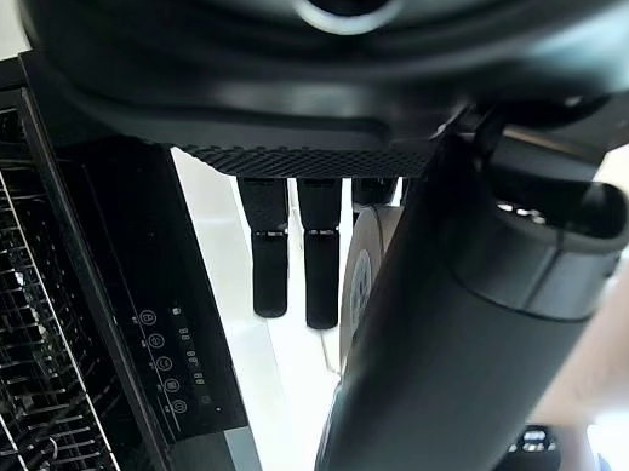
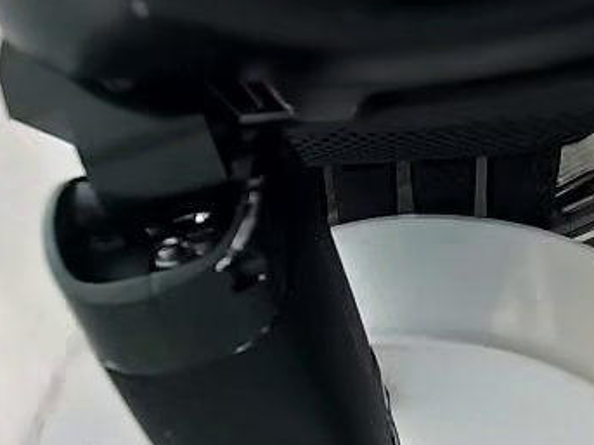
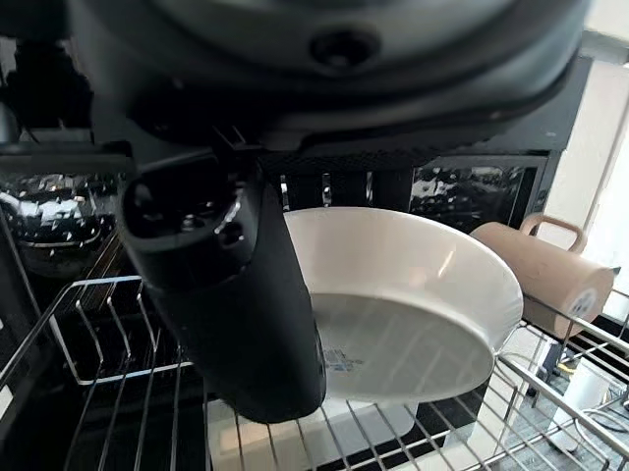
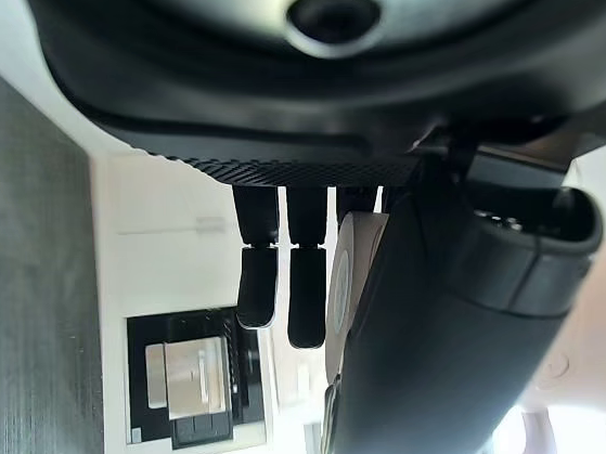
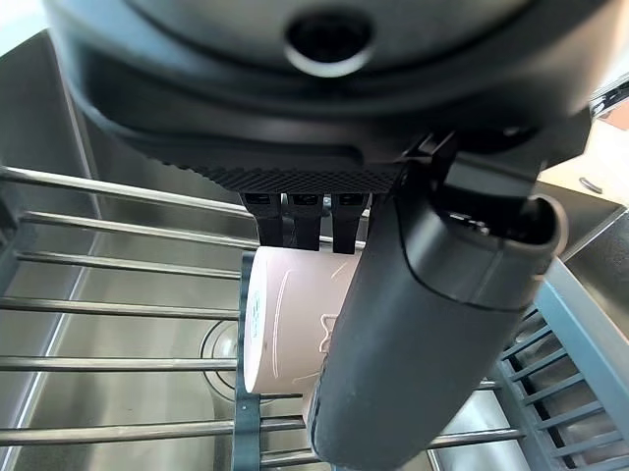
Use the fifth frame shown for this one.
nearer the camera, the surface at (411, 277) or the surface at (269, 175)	The surface at (411, 277)
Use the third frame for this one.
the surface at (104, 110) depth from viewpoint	78 millimetres
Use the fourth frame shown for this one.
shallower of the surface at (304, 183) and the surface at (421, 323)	The surface at (421, 323)
